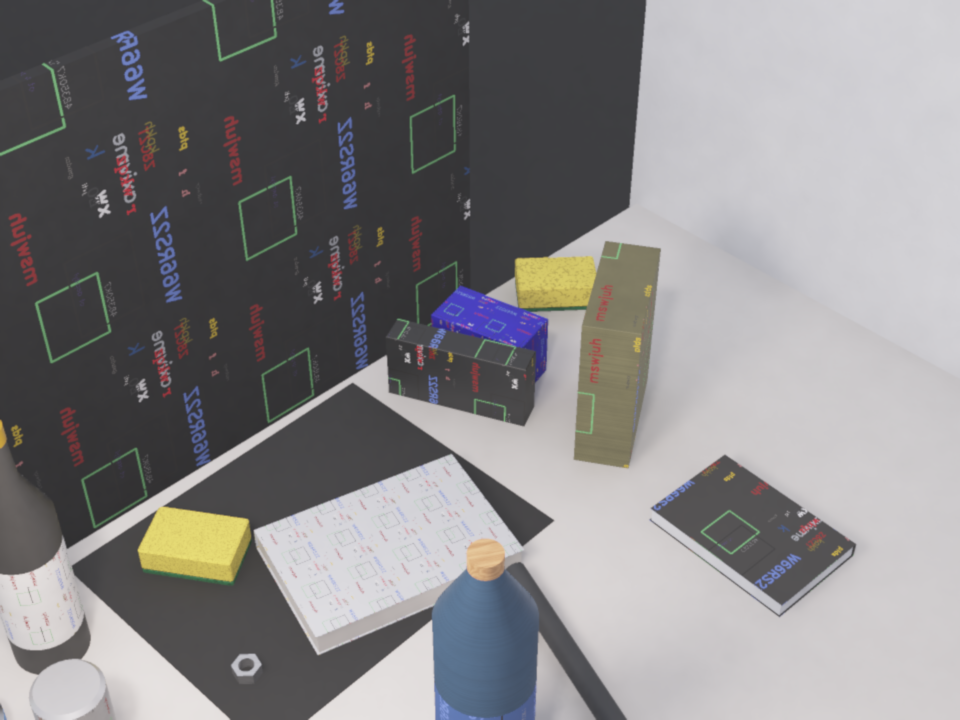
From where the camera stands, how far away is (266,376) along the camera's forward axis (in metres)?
2.195

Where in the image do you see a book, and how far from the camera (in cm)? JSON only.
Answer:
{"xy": [379, 551], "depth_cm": 149.1}

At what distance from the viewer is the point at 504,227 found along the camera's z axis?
3061 millimetres

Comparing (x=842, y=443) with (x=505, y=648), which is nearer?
(x=505, y=648)

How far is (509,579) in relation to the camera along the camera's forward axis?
1.139 meters

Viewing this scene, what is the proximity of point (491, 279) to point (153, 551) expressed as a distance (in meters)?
1.530

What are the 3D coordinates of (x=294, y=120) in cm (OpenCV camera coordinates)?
(-25.7, -33.1, 197.7)

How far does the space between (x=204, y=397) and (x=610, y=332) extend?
2.717 feet

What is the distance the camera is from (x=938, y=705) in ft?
4.533

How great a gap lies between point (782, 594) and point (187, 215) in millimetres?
944

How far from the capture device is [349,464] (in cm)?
162.7

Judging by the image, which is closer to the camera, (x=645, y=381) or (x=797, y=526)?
(x=797, y=526)

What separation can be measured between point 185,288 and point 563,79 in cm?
176.9

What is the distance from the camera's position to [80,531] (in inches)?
81.34

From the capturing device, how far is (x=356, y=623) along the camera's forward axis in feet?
4.686

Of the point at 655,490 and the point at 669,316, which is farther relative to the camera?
the point at 669,316

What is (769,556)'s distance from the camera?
4.918 feet

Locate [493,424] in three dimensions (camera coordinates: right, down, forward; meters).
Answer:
(0.016, 0.076, 1.679)

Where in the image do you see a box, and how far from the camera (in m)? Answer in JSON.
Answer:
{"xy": [615, 353], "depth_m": 1.517}
